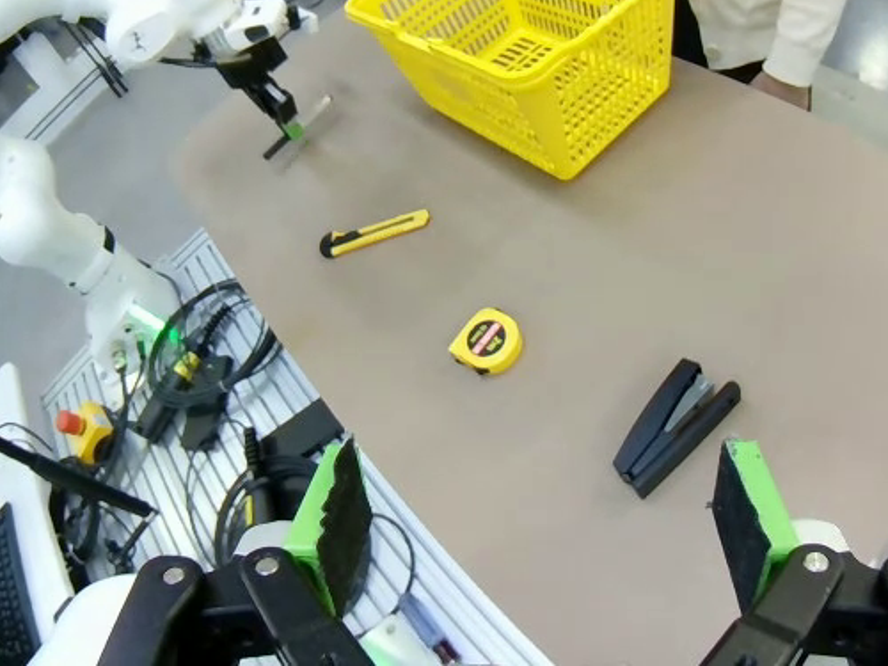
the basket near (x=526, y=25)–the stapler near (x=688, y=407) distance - 0.612 m
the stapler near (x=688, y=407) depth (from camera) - 0.511 m
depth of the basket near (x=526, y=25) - 0.894 m
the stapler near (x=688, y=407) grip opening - 0.051 m
